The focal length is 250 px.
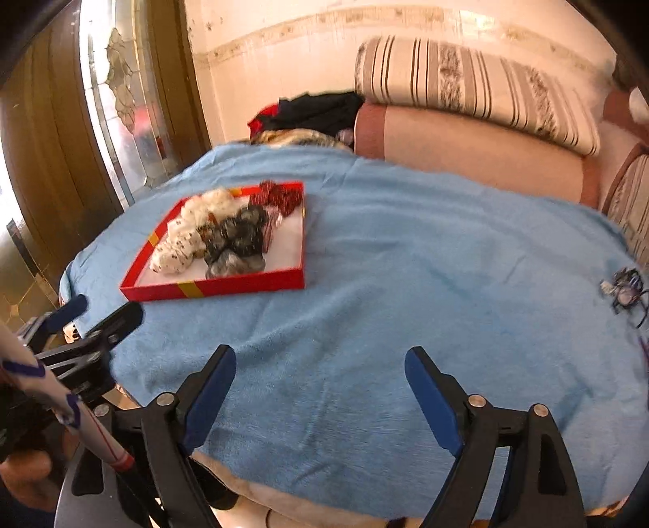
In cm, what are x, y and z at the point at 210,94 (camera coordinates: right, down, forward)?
(-58.9, -99.7, 95.9)

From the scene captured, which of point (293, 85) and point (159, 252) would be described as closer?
point (159, 252)

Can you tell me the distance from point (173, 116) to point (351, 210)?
3.673 feet

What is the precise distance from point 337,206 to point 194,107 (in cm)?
113.8

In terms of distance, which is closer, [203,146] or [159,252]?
[159,252]

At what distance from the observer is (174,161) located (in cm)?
97.5

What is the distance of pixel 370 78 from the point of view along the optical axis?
49.4cm

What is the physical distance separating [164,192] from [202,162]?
0.192 metres

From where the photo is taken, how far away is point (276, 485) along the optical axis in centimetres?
13.8

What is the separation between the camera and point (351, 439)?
0.531 feet

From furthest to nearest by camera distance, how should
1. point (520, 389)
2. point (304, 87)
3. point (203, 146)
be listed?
point (203, 146)
point (304, 87)
point (520, 389)

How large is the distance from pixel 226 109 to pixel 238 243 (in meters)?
1.231

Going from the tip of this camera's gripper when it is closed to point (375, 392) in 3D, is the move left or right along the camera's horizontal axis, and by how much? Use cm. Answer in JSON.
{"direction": "right", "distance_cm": 4.4}

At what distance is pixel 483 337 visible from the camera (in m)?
0.210

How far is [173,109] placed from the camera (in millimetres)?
837

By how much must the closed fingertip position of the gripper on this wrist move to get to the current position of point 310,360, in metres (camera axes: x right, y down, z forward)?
(-0.010, 0.035, 0.086)

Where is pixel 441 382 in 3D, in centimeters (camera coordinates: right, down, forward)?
(4.5, 3.8, 8.0)

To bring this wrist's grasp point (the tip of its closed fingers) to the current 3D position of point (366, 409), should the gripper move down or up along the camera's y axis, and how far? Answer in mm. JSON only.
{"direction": "down", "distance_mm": 67}

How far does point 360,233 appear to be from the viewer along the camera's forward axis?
1.162ft

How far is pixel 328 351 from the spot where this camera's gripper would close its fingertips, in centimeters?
9.6

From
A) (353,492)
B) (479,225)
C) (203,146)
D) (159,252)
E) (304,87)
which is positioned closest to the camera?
(353,492)

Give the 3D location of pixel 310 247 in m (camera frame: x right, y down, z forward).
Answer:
(-0.015, -0.045, 0.344)

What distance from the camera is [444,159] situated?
0.551 m

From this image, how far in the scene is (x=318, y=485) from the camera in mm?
136

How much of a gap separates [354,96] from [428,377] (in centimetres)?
89.5

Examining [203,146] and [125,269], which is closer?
[125,269]

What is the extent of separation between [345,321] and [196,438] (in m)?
0.195
